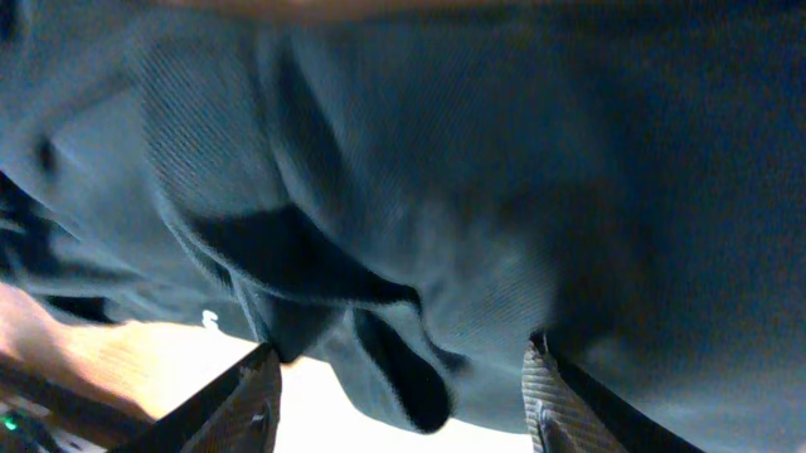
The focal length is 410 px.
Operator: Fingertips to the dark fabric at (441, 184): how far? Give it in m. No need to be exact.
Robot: 0.05 m away.
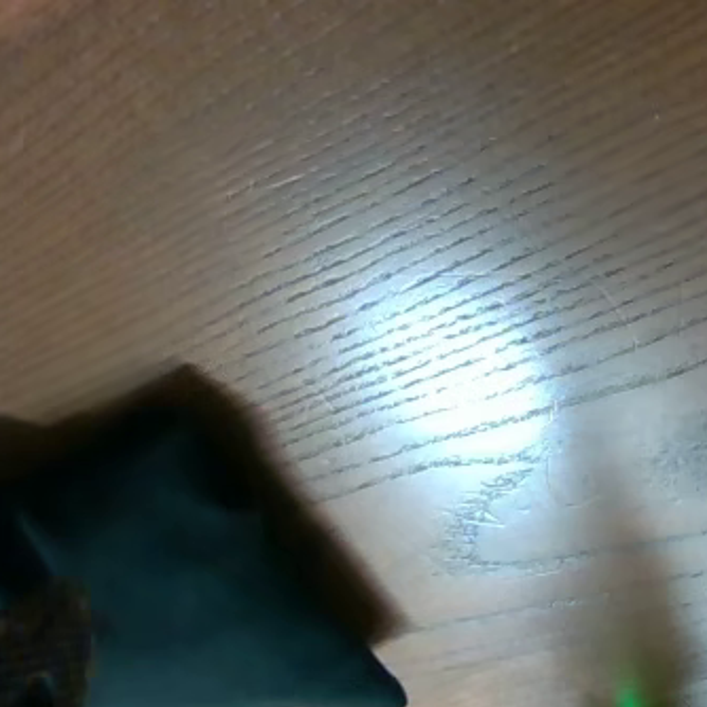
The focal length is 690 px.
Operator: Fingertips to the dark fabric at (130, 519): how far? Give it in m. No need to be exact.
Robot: 0.16 m away.
